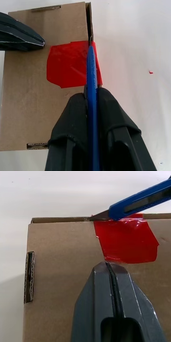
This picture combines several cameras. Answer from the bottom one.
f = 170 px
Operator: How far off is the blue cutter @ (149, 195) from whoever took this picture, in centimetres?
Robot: 12.0
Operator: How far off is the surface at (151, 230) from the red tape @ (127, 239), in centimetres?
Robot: 2.4
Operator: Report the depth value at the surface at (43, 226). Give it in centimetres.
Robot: 12.7
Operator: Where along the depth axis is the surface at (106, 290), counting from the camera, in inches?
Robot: 2.6
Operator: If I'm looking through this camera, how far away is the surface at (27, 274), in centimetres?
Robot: 10.2
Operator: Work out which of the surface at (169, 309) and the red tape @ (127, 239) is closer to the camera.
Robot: surface at (169, 309)
